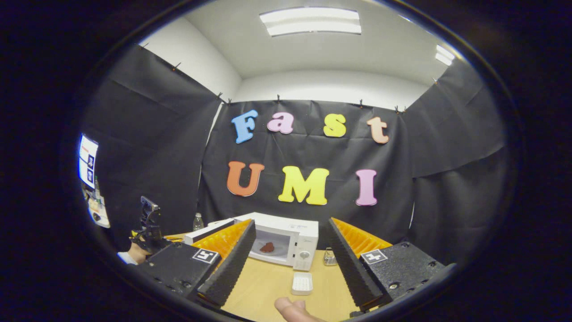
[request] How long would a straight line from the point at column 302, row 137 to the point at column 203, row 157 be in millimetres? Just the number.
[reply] 952
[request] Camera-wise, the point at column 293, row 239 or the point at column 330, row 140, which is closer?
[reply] point at column 293, row 239
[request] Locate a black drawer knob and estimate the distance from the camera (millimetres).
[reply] not found
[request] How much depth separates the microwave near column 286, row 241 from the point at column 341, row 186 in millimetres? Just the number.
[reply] 256
